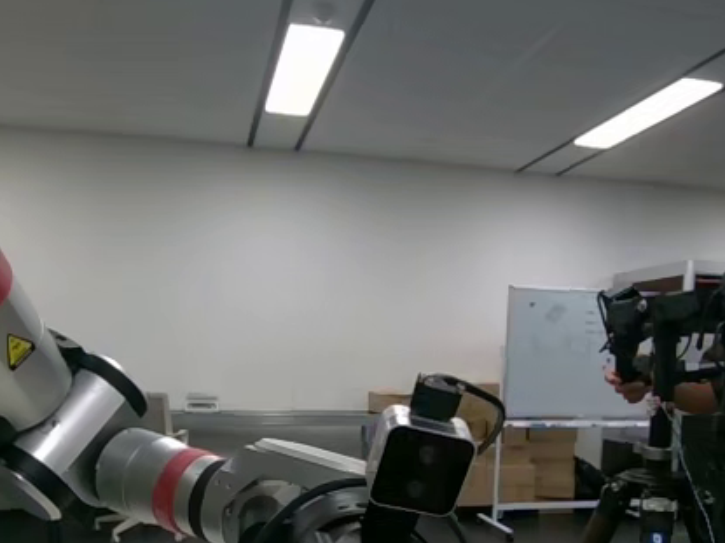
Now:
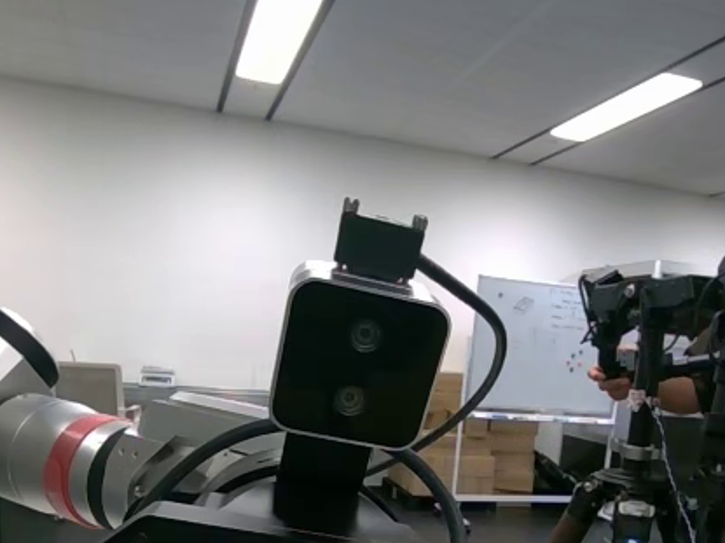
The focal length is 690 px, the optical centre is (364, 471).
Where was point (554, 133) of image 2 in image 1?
[578, 143]
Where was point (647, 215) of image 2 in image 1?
[676, 216]
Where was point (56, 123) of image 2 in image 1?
[99, 168]
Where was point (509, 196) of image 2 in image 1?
[536, 207]
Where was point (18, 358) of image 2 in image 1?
[121, 399]
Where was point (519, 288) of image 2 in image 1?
[551, 297]
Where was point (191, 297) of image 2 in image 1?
[231, 325]
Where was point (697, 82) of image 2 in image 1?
[717, 84]
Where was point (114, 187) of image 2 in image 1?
[154, 225]
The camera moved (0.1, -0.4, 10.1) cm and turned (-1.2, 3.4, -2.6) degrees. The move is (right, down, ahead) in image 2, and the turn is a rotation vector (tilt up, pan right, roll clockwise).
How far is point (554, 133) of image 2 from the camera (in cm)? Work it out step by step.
Match in image 1: (578, 143)
Lens distortion: small
With the camera's turn undone = (578, 143) rotated by (1.2, -3.4, 2.6) degrees = (551, 140)
Disparity in y = 140 - 133 = 7 px, too small to triangulate
Depth ≈ 459.8 cm
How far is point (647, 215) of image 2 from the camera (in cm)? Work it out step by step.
Match in image 1: (676, 216)
Lens distortion: small
With the camera's turn undone = (676, 216) rotated by (1.2, -3.4, 2.6) degrees = (641, 219)
Disparity in x = 641 - 647 = -6 px, too small to triangulate
Depth ≈ 544.7 cm
